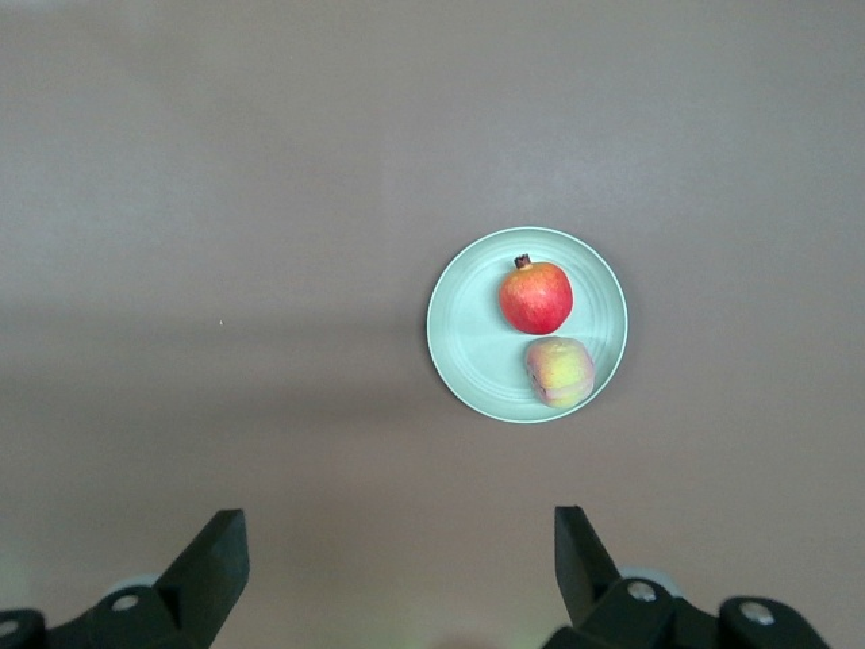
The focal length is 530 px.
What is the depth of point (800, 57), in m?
0.545
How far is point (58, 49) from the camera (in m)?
0.603
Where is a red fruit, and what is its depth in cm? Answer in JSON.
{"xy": [535, 296], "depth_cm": 53.3}
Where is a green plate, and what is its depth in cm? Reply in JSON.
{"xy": [476, 350], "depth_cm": 61.6}
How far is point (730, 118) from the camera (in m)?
0.560
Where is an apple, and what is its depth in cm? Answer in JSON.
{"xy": [560, 365], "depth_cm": 54.9}
